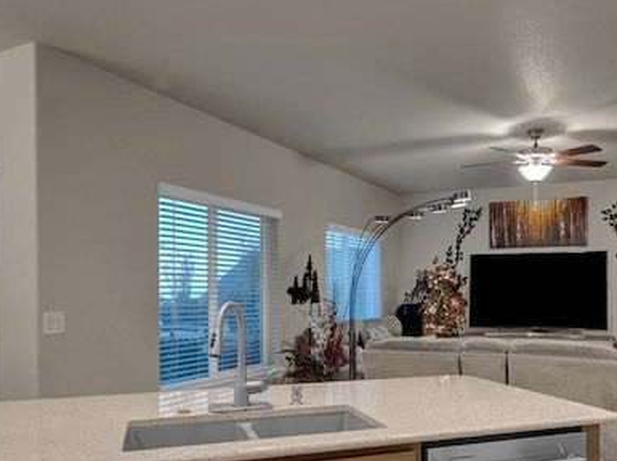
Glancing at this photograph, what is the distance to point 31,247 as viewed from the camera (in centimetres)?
328

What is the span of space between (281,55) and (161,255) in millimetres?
1676

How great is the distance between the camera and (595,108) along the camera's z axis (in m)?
4.19

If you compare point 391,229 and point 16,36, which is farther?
point 391,229

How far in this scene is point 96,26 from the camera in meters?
3.13

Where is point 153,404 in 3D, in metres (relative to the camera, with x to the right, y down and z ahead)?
(-0.58, 0.65, 2.15)

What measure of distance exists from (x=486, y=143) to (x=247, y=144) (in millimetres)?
2180

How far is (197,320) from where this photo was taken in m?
4.50

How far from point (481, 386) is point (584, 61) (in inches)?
84.9

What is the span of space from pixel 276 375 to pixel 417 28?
6.37 ft

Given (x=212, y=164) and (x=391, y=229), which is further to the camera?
(x=391, y=229)

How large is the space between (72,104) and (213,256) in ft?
5.36

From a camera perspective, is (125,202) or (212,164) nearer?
(125,202)

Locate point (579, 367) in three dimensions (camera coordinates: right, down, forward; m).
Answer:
(1.87, 0.95, 3.73)

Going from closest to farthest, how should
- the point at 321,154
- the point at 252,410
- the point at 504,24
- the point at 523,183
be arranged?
the point at 252,410
the point at 504,24
the point at 321,154
the point at 523,183

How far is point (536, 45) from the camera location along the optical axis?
3.16m

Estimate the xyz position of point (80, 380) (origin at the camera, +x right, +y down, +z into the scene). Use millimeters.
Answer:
(-1318, 883, 3413)

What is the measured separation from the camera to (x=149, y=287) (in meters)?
3.95

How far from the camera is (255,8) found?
2.90m

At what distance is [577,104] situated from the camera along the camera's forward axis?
4.13 m

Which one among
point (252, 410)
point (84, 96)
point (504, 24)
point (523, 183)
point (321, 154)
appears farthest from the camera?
point (523, 183)

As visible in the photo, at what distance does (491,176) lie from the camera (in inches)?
271

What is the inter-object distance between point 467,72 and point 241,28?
1.42 metres
